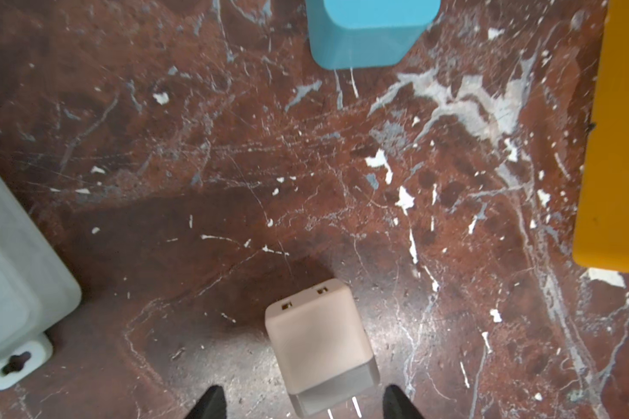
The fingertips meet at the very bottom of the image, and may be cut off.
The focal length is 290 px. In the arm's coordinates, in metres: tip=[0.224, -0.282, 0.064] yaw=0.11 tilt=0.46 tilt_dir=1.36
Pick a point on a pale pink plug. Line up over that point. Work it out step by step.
Pale pink plug: pixel (320, 345)
Spot straight below the gripper: (293, 360)
Error right in the picture ≈ 0.012 m
Error up in the picture ≈ 0.006 m
Picture right, in the arm's axes = (cos(yaw), sin(yaw)) = (cos(0.11), sin(0.11)) = (0.994, 0.110)
Picture up, in the arm's axes = (-sin(yaw), cos(yaw)) = (-0.110, 0.994)
Move = error right × picture right + error up × picture up = 0.012 × (0.994, 0.110) + 0.006 × (-0.110, 0.994) = (0.011, 0.007) m
Target = tip + move = (0.224, -0.282) + (0.011, 0.007) = (0.235, -0.275) m
Distance to move = √(0.011² + 0.007²) = 0.013 m
Lined up before moving (within 0.02 m)? 0.013 < 0.02, so yes
